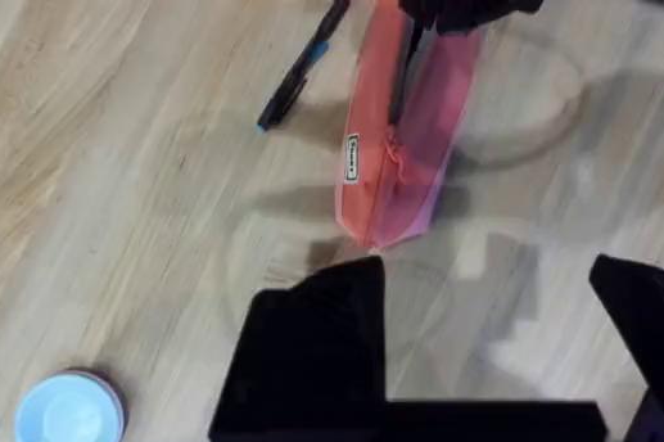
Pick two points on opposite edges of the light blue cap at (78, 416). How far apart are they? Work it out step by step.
Actual span ~ 8.2 cm
Endpoints: (16, 416), (125, 416)
Apparent span = 125 - 16 = 109 px
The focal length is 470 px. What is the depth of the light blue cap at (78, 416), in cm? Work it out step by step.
Depth = focal length * actual span / apparent span = 470 * 8.2 / 109 = 35.4 cm
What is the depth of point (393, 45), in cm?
31.0
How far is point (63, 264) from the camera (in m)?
0.381
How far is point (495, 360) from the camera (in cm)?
39.3
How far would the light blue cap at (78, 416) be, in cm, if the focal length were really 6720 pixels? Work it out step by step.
Depth = focal length * actual span / apparent span = 6720 * 8.2 / 109 = 505.5 cm
